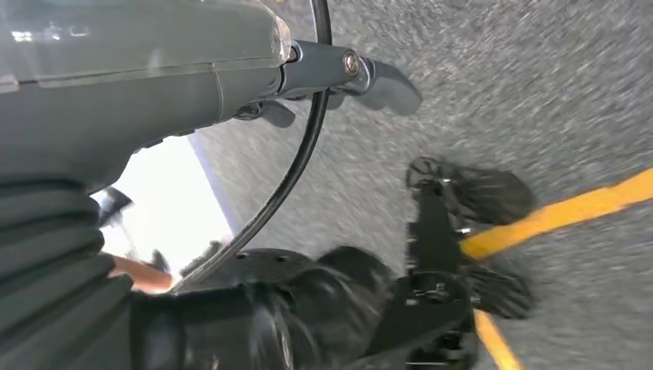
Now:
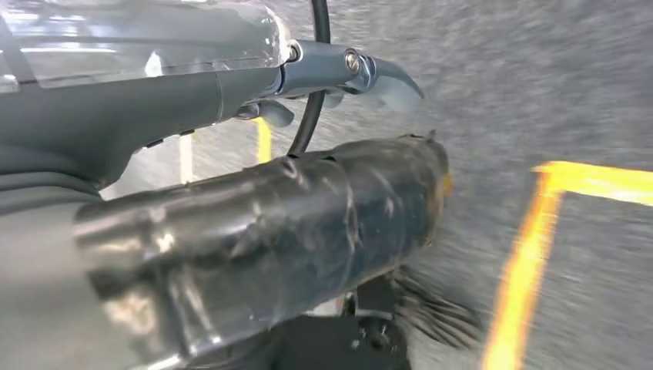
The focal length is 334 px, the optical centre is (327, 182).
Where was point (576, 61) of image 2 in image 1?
out of view
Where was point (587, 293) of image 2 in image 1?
out of view
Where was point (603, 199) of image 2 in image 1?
out of view
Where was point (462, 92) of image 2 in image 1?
[489, 37]
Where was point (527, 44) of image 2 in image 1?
out of view
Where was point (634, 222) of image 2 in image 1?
out of view
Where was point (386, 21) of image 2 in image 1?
out of view
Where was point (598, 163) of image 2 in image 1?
out of view
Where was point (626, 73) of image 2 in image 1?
out of view
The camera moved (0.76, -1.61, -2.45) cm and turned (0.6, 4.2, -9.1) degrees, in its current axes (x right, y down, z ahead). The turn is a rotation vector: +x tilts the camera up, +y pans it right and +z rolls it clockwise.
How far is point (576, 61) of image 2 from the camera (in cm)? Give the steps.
Same point in image 1: out of view, so can't triangulate
Estimated depth ~ 28.8 cm
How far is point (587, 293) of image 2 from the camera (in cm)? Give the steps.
Same point in image 1: out of view, so can't triangulate
Estimated depth ~ 30.5 cm
